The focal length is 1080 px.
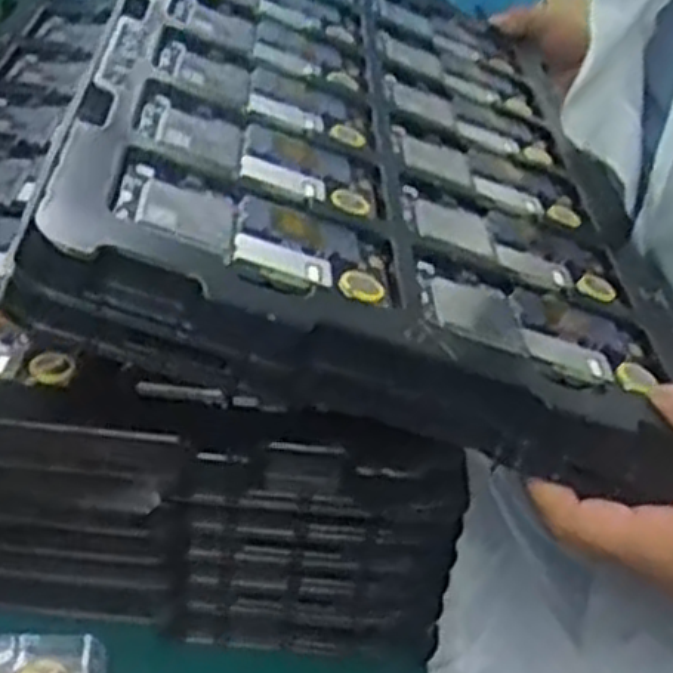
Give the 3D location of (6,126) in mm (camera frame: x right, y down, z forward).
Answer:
(-209, -133, 684)

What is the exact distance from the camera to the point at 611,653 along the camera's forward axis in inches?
26.41

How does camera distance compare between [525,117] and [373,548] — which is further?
[525,117]

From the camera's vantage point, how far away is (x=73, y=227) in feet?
1.37

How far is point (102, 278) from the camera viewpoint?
1.354 feet

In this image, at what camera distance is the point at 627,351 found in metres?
0.53

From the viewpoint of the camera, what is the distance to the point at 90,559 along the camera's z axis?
1.567 ft

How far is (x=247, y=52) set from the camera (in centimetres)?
64.8

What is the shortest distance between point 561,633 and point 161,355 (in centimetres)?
37.9

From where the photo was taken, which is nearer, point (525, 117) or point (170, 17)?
point (170, 17)

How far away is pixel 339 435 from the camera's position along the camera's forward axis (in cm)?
44.5

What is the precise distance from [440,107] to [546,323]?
0.23 meters

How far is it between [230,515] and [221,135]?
0.20 metres

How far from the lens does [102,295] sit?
412mm

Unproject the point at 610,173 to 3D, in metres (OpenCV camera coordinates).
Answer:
(0.172, -0.102, 0.690)

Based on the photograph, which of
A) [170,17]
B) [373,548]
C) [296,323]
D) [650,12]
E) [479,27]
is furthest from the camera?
[479,27]

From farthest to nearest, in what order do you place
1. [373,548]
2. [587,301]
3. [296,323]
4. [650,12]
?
1. [650,12]
2. [587,301]
3. [373,548]
4. [296,323]

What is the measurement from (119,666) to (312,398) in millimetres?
151

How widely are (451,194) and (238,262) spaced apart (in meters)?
0.18

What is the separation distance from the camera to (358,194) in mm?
559

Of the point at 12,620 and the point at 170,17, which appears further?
the point at 170,17

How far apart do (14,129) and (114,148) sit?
0.23 m

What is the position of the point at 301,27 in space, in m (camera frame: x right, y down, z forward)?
(-0.024, -0.205, 0.724)
